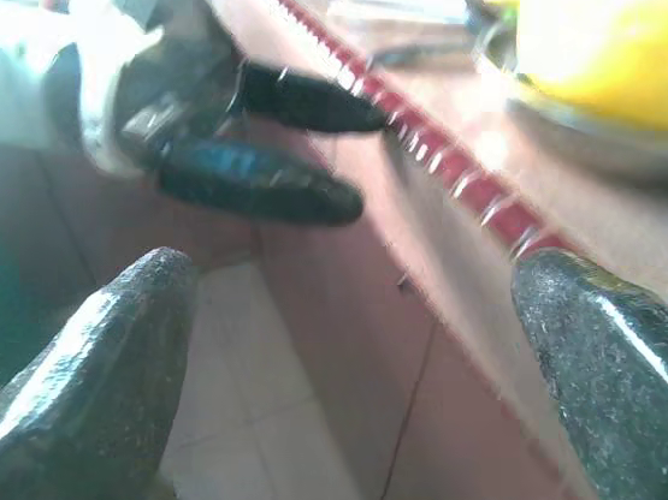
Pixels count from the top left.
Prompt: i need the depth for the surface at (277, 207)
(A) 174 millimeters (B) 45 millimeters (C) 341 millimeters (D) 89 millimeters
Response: A

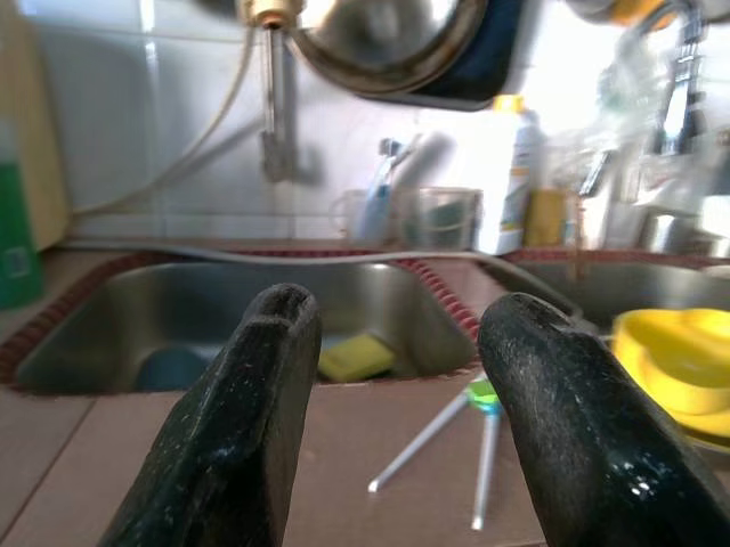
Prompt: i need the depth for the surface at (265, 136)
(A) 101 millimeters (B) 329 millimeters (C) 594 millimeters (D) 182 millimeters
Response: C

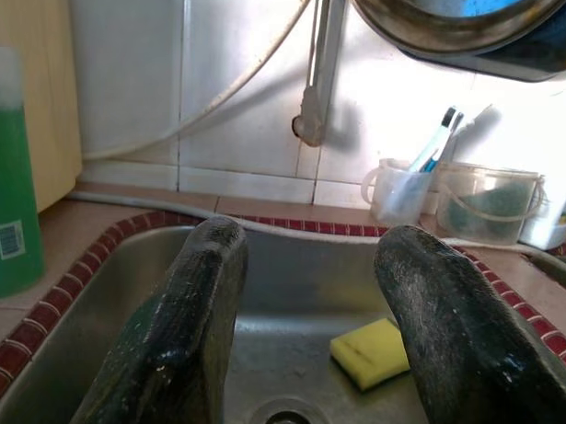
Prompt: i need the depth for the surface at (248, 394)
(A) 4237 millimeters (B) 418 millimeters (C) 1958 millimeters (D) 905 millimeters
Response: B

